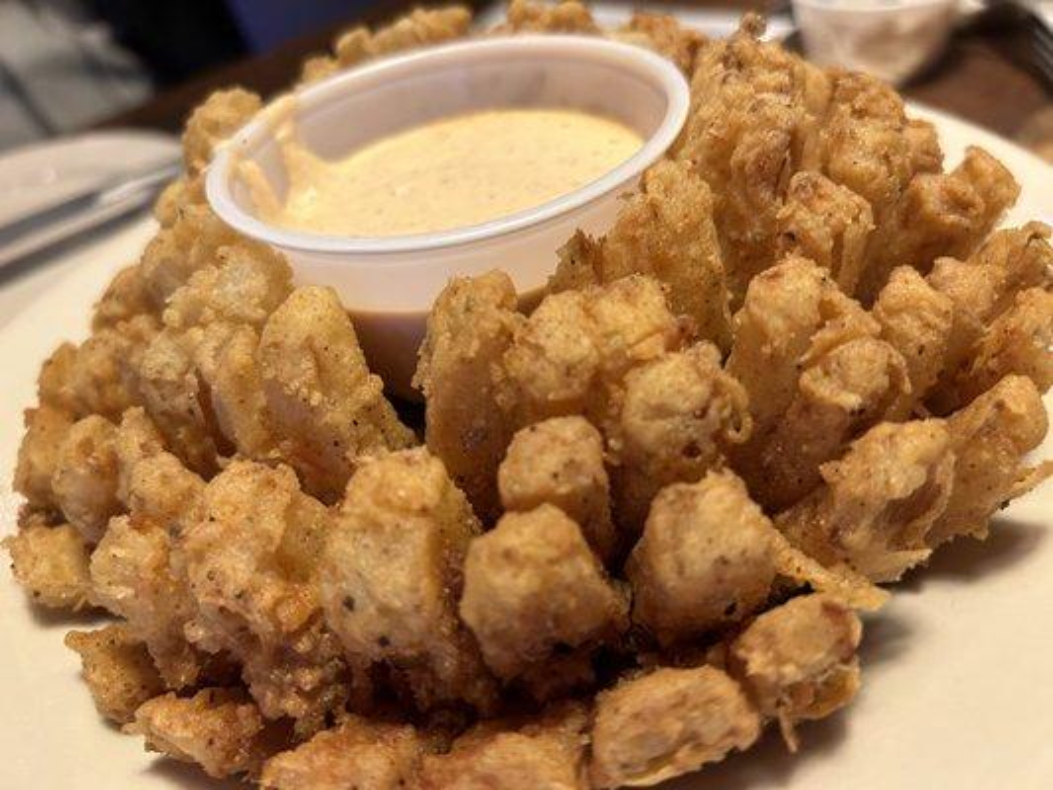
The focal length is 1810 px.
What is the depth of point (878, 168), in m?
0.234
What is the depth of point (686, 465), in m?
0.209
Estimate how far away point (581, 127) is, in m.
0.288
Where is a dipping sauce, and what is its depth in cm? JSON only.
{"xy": [443, 172], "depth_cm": 28.3}
